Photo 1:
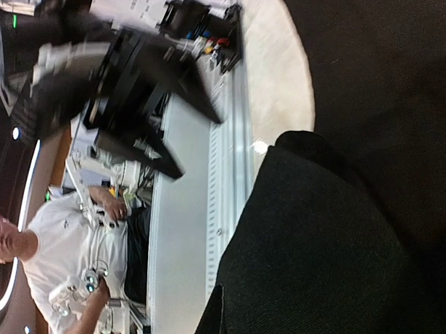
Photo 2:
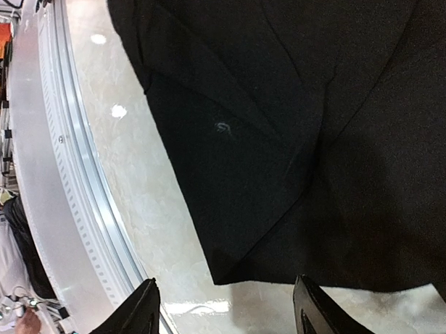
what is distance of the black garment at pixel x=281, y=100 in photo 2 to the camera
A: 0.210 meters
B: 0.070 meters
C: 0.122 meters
C
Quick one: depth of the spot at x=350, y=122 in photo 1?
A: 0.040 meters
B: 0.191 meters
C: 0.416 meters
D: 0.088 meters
B
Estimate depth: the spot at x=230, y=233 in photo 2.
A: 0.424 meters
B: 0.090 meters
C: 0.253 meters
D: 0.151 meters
D
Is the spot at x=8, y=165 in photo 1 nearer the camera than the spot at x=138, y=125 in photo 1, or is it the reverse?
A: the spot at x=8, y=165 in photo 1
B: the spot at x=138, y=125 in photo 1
B
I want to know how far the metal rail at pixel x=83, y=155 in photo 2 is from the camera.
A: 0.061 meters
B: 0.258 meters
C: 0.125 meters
B
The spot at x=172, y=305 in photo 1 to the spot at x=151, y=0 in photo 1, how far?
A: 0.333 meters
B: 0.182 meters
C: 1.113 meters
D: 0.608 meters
D
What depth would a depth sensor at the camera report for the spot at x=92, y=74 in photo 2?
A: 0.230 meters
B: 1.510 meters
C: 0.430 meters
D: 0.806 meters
A
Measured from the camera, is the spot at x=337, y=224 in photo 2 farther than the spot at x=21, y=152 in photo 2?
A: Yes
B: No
B
